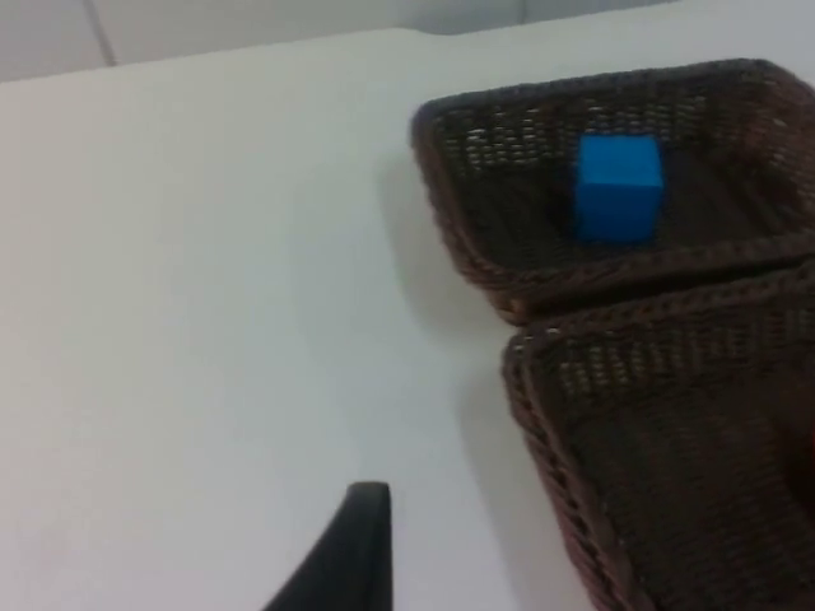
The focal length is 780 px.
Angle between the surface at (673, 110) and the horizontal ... 70 degrees
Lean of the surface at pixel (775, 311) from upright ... 15 degrees
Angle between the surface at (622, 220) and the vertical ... 1 degree
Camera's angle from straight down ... 42 degrees
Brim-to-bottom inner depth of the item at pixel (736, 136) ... 2.2 in
